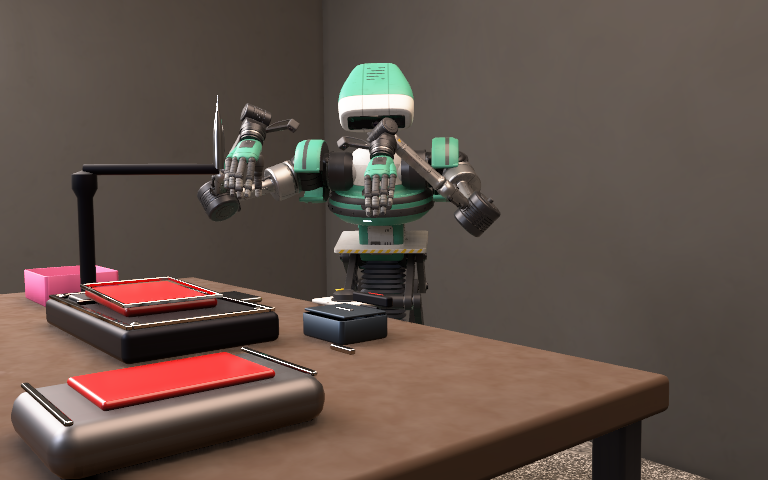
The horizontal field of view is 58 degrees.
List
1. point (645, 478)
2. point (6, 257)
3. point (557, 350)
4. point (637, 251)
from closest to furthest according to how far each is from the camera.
point (645, 478)
point (637, 251)
point (557, 350)
point (6, 257)

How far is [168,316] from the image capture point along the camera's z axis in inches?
44.14

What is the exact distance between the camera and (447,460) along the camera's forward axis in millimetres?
666

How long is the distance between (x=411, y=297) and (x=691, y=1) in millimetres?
1408

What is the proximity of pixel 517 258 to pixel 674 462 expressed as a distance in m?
0.996

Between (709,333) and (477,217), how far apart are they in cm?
110.8

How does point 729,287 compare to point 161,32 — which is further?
point 161,32

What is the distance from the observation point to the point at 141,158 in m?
3.423

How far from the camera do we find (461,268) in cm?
327.9

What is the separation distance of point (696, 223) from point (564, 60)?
0.838 meters

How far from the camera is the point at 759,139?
2.222 metres

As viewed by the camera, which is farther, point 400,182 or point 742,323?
point 742,323

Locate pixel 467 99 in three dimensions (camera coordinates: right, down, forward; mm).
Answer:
(382, -643, 3195)

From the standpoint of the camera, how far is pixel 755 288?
2.255 metres

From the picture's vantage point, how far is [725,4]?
2.283 m

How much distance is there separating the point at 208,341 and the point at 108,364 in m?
0.146

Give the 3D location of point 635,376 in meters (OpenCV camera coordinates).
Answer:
(0.331, 0.180, 0.920)

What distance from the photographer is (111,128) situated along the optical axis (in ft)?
10.912

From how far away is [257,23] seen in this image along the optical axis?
3.788 meters

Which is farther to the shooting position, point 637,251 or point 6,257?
point 6,257

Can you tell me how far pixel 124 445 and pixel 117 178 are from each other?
9.768ft

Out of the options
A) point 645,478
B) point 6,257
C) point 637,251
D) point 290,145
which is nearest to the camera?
point 645,478

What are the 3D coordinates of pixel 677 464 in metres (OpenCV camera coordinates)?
(1.047, 0.801, 2.493)
